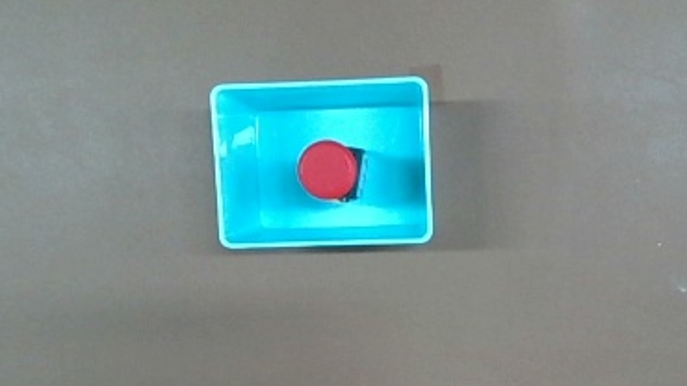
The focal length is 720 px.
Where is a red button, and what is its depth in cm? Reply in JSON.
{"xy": [327, 169], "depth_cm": 46.9}
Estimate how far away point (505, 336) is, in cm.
55.8
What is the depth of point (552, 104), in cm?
53.5
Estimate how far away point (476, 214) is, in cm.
54.7
